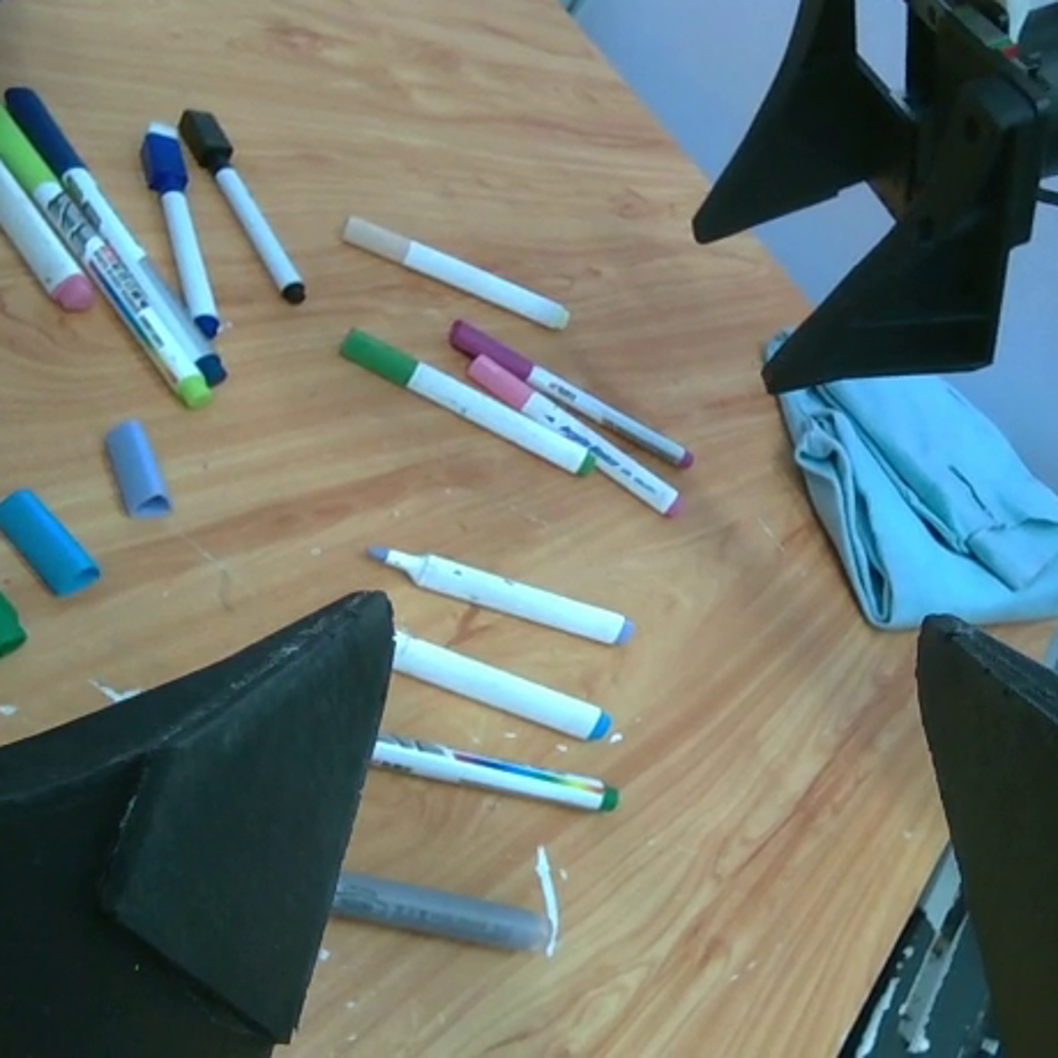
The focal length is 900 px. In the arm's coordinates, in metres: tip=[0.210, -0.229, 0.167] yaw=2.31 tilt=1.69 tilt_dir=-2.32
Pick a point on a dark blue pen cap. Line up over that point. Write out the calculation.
Dark blue pen cap: pixel (44, 540)
Where the gripper would land: (306, 943)
Gap right in the picture ≈ -0.107 m
Gap up in the picture ≈ 0.077 m
Picture right, in the arm's axes = (cos(yaw), sin(yaw)) = (cos(2.31), sin(2.31)) = (-0.674, 0.739)
Picture up, in the arm's axes = (-sin(yaw), cos(yaw)) = (-0.739, -0.674)
Move = gap right × picture right + gap up × picture up = -0.107 × (-0.674, 0.739) + 0.077 × (-0.739, -0.674) = (0.015, -0.131) m
New position = tip + move = (0.210, -0.229) + (0.015, -0.131) = (0.225, -0.360) m
Length of the move = √(0.015² + (-0.131)²) = 0.132 m
Lined up before moving (within 0.02 m)? 0.132 ≥ 0.02, so no
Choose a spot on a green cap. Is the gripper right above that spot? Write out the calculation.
Green cap: pixel (360, 349)
Where the gripper would land: (306, 943)
Gap right in the picture ≈ -0.055 m, after correcting for the viewing angle (in raw pixels, the point is right of the landing spot)
Gap up in the picture ≈ 0.223 m
Picture right, in the arm's axes = (cos(yaw), sin(yaw)) = (cos(2.31), sin(2.31)) = (-0.674, 0.739)
Picture up, in the arm's axes = (-sin(yaw), cos(yaw)) = (-0.739, -0.674)
Move = gap right × picture right + gap up × picture up = -0.055 × (-0.674, 0.739) + 0.223 × (-0.739, -0.674) = (-0.128, -0.191) m
New position = tip + move = (0.210, -0.229) + (-0.128, -0.191) = (0.082, -0.420) m
Length of the move = √((-0.128)² + (-0.191)²) = 0.230 m
Lined up (within 0.02 m)? 0.230 ≥ 0.02, so no
